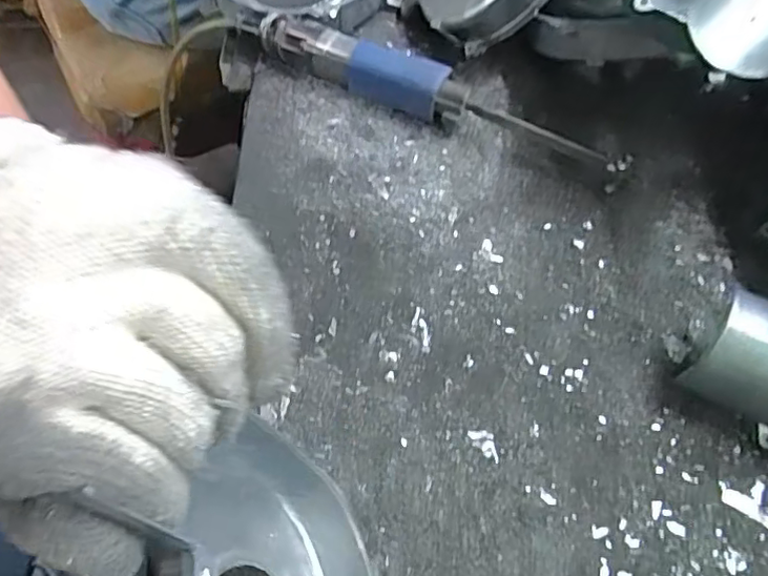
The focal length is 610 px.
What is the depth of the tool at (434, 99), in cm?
43.7
